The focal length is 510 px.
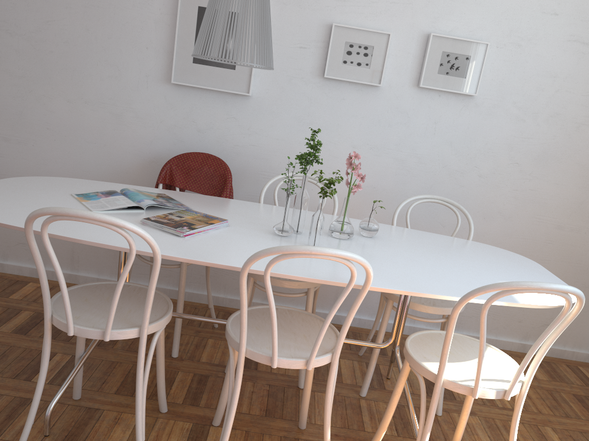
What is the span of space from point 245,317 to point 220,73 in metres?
1.63

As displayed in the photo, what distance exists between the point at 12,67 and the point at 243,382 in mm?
2102

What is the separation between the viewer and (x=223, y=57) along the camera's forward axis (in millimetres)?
1671

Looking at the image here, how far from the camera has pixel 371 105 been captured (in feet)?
9.15

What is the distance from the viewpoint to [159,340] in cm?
189

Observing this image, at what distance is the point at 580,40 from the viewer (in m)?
2.68

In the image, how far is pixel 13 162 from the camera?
291 centimetres

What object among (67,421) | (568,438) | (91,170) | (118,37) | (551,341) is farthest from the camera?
(91,170)

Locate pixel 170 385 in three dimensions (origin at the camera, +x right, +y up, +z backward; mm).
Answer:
(-542, -682, -2231)

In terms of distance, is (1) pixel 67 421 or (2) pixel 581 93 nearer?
(1) pixel 67 421

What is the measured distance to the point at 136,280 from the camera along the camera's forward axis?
10.1ft

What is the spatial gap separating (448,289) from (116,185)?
1532 mm

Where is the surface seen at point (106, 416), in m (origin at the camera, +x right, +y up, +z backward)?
(-0.73, -0.72, -1.97)

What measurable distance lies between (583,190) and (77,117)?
2.87m

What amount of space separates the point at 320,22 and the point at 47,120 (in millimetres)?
1598

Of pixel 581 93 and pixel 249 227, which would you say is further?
pixel 581 93

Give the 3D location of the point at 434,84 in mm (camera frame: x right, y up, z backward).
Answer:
(745, 771, -2714)

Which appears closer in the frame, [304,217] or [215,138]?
[304,217]

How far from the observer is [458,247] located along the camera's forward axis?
2.21 meters

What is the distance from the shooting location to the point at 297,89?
9.11ft

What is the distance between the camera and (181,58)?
8.87ft

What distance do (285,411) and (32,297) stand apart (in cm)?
160

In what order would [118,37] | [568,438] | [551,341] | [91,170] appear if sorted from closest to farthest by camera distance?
[551,341] < [568,438] < [118,37] < [91,170]
